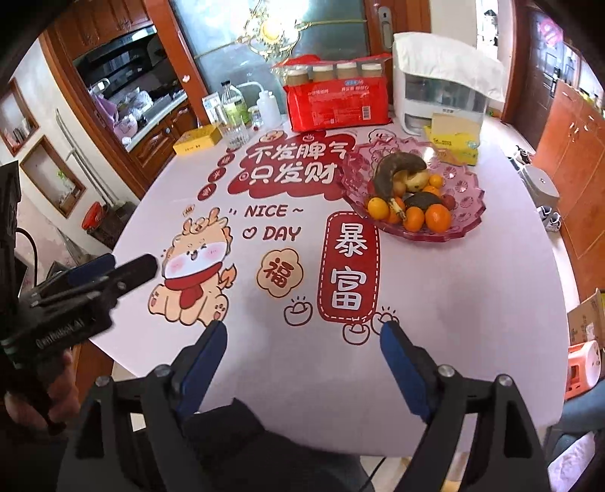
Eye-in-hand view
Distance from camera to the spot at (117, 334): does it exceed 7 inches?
yes
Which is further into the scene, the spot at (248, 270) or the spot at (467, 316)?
the spot at (248, 270)
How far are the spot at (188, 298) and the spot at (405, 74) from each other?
approx. 26.9 inches
